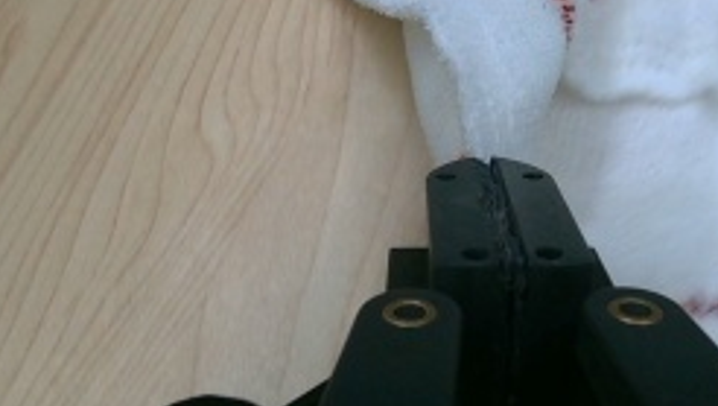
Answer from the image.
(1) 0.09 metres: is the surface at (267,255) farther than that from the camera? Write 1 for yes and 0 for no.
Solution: 1
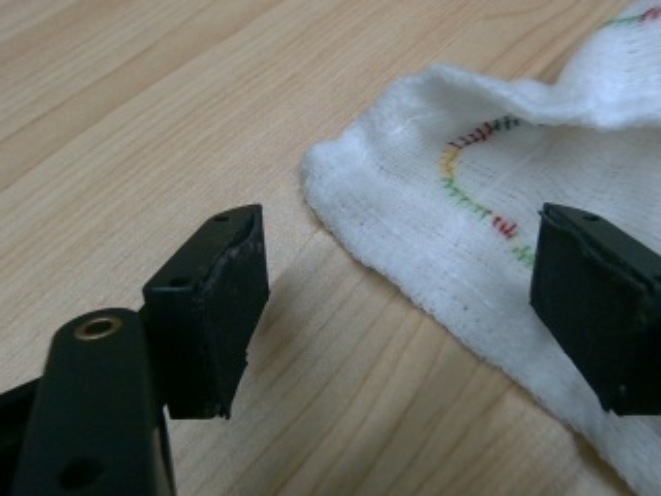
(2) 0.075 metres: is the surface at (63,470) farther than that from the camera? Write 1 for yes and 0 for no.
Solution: 0
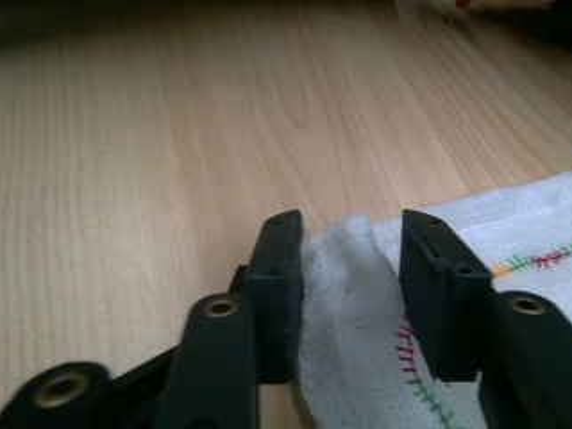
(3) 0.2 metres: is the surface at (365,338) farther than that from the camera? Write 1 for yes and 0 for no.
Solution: 0
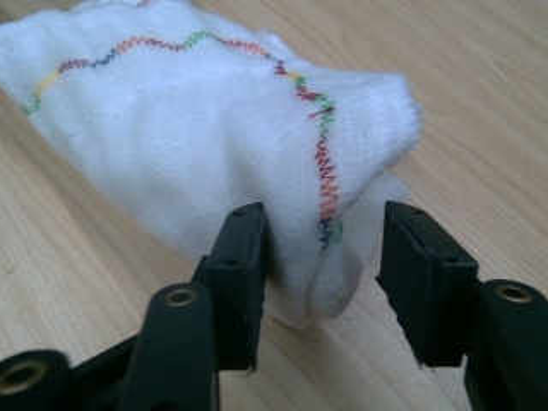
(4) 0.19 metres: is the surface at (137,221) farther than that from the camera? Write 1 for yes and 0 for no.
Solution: 0
